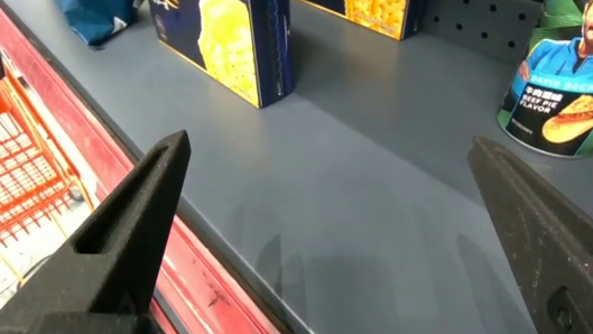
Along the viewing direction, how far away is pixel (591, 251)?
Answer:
7.8 centimeters
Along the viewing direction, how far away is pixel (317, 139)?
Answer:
28.9 centimeters
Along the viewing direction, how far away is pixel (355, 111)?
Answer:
31.0 centimeters
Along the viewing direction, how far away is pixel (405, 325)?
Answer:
19.4 centimeters
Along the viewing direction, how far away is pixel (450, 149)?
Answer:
27.6 centimeters
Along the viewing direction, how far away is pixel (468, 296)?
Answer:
20.2 centimeters
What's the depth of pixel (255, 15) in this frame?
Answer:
26.3 centimeters
